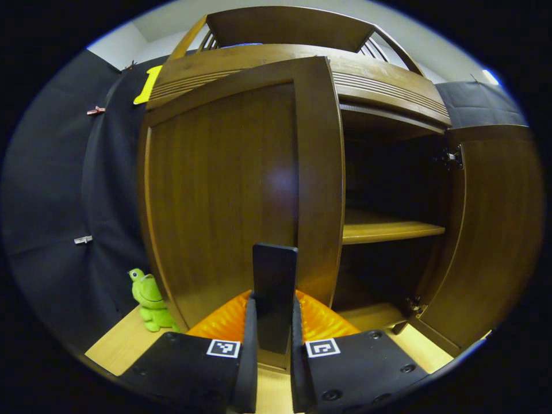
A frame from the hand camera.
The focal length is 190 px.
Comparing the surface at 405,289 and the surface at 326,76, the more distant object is the surface at 405,289.
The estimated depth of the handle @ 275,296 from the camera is 11.3cm.
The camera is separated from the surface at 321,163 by 12.9cm.
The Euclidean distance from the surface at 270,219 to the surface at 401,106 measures 28.7cm.
